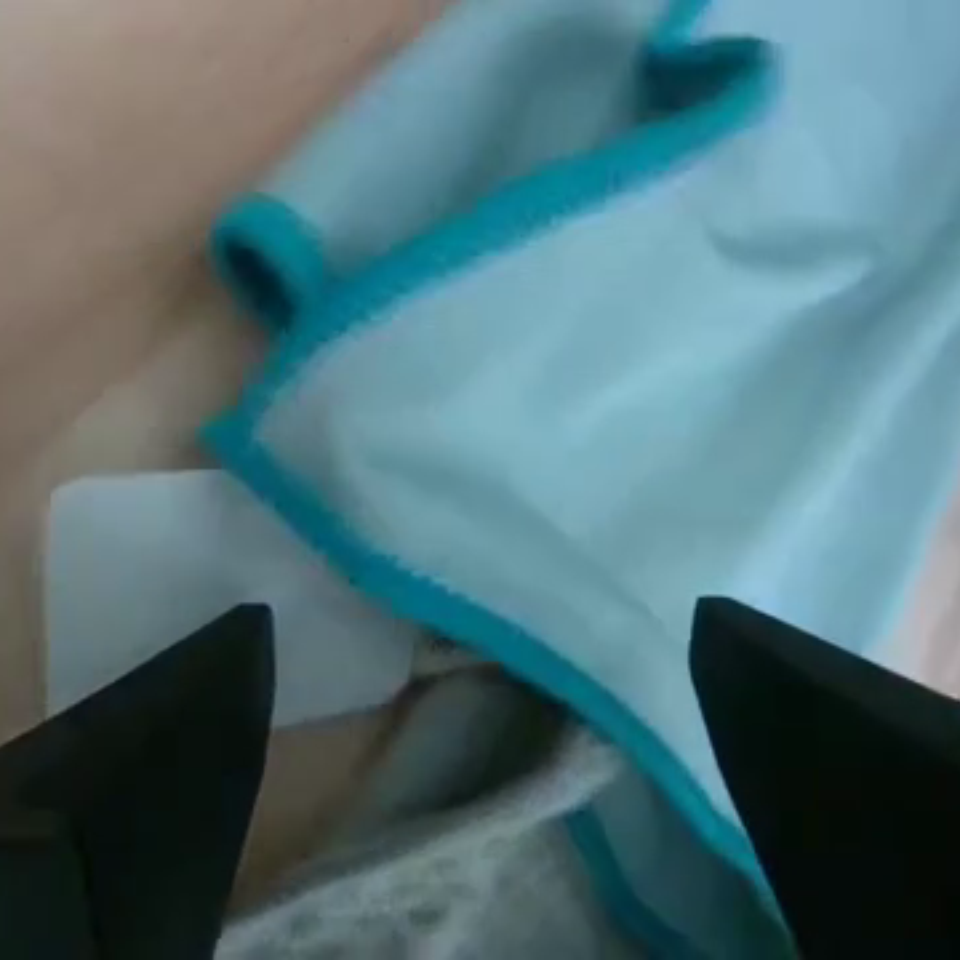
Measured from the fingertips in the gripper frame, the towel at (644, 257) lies 33 mm right, 42 mm up and 62 mm forward.
